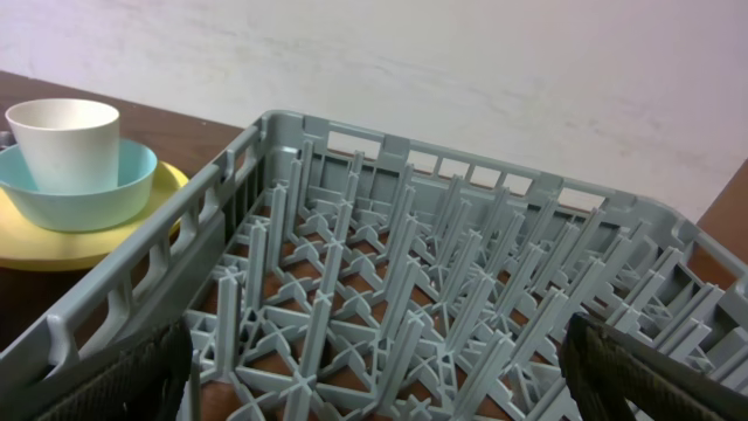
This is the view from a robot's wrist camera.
depth at the light blue bowl at (x=91, y=211): 30.8 cm
TCP to the white cup at (x=71, y=150) along tool axis: 22.3 cm
the round yellow plate at (x=40, y=250) forward offset from the fingertips along the tool axis: 18.3 cm
the white cup at (x=71, y=150) side-to-side offset relative to the gripper: left: 24.4 cm
the light blue bowl at (x=91, y=211) L-R distance from jaws: left: 23.0 cm
